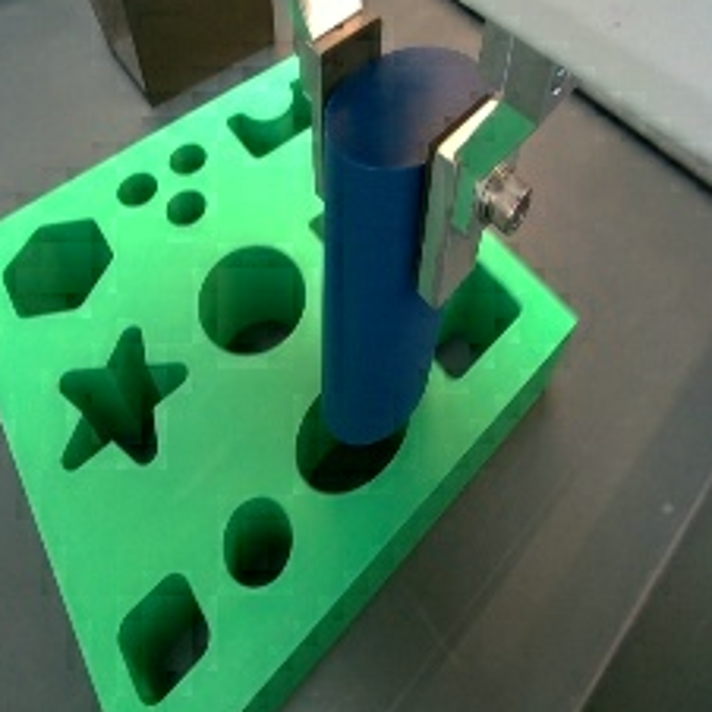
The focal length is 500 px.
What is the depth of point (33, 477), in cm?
19.9
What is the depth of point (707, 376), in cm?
28.9
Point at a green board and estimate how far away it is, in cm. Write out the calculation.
Pixel: (146, 332)
Opposite edges: (10, 219), (396, 562)
Size in pixels = √((396 − 10)² + (562 − 219)²) = 516 px
True size ≈ 24.1 cm
Distance from the camera = focal length × true size ÷ size in pixels = 500 × 24.1 ÷ 516 = 23.4 cm
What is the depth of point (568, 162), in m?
0.376
